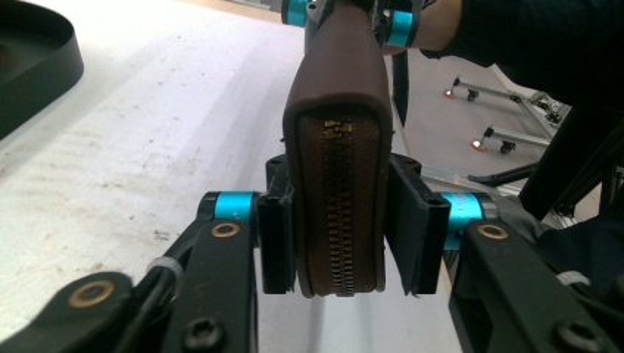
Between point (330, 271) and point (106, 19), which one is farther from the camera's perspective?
point (106, 19)

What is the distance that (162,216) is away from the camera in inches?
7.12

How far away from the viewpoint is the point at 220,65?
1.071 ft

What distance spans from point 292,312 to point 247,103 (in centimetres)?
19.0

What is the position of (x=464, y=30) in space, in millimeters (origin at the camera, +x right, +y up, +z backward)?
(135, 131, -282)

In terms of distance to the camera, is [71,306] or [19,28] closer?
[71,306]

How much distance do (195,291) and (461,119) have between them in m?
1.92

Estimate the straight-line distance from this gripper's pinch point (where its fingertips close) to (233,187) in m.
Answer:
0.11

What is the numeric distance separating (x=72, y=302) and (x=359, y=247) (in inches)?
2.56

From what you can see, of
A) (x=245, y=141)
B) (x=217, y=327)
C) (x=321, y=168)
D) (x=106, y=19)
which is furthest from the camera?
(x=106, y=19)

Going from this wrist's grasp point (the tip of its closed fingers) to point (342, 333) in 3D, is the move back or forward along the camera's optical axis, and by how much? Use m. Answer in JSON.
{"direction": "forward", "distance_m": 0.041}

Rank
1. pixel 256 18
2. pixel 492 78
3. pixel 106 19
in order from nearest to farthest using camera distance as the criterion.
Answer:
1. pixel 106 19
2. pixel 256 18
3. pixel 492 78

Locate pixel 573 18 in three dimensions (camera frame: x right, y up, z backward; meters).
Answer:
(0.229, 0.139, -0.278)

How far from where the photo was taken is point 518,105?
2.07m

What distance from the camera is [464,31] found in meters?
0.28

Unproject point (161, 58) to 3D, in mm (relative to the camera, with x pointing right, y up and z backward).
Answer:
(-149, 117, -313)

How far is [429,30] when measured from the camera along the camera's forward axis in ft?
0.91

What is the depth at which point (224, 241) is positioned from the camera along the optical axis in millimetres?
69

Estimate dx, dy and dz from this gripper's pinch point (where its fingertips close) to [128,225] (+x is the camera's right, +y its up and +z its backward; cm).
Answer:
(-10.9, -1.9, -5.9)

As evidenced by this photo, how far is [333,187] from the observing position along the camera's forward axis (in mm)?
83

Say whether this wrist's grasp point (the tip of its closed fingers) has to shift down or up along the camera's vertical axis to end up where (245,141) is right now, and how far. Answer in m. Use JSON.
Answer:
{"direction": "up", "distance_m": 0.034}

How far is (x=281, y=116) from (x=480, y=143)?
1.55m

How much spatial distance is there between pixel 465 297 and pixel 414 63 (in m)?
2.41

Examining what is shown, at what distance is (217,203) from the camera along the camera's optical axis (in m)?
0.09

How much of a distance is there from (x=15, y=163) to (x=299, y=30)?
0.37 m

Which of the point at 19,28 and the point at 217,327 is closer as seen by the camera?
the point at 217,327

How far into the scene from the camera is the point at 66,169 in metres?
0.19
